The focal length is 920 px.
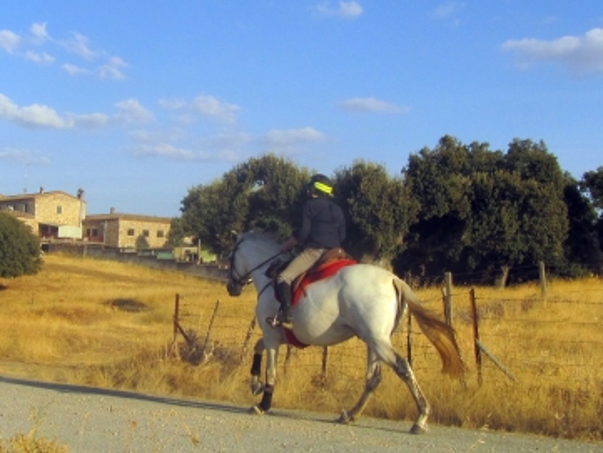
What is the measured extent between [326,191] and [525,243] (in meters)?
39.1

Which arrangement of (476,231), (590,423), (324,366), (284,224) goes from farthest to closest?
(284,224) > (476,231) > (324,366) > (590,423)

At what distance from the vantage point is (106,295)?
51.4 meters

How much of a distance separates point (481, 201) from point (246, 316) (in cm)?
2467

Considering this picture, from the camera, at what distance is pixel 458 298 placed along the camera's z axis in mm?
30226

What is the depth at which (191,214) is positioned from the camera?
65.7 m

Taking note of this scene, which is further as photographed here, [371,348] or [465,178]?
[465,178]

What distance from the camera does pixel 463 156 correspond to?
177 ft

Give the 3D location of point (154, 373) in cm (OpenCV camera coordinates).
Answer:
(-228, 227, 1419)

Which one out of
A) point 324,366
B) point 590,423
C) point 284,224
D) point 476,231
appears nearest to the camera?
point 590,423

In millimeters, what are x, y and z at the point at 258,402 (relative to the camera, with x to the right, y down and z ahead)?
(-564, 2238, 11849)

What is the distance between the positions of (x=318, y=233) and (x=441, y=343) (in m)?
1.82

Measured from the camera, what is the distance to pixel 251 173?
64.8 m

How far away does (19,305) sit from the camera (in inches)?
1864

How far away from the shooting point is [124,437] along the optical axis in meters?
8.35

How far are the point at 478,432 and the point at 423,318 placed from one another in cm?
129

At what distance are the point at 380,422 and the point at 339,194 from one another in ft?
141

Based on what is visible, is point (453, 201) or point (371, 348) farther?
point (453, 201)

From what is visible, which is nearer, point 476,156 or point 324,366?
point 324,366

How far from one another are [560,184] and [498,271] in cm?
747

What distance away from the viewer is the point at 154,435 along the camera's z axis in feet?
27.1

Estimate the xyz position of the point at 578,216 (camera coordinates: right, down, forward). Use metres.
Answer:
(16.16, -0.62, 55.37)

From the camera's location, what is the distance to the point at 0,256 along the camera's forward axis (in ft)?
191
